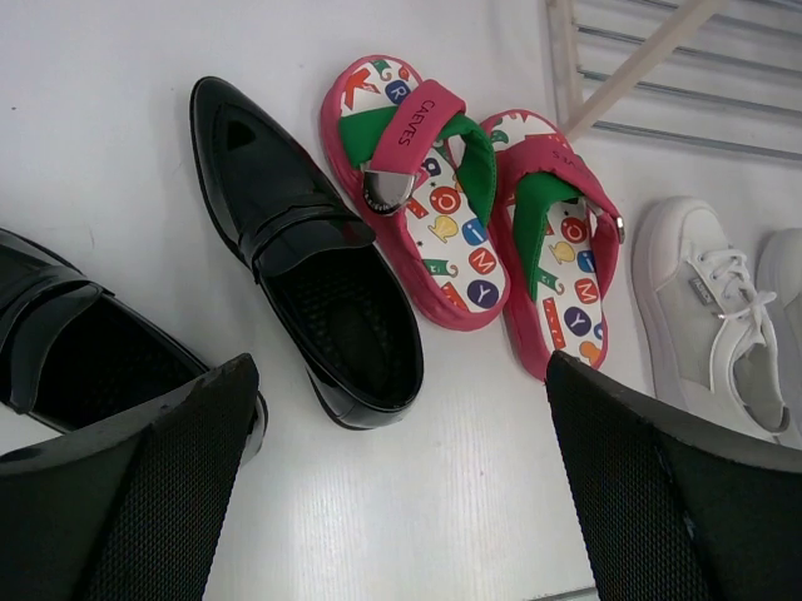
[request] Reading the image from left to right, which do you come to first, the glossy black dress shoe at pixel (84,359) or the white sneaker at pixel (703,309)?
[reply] the glossy black dress shoe
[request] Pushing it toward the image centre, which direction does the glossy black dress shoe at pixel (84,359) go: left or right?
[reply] right
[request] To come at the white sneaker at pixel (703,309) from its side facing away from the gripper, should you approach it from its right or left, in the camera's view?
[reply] right
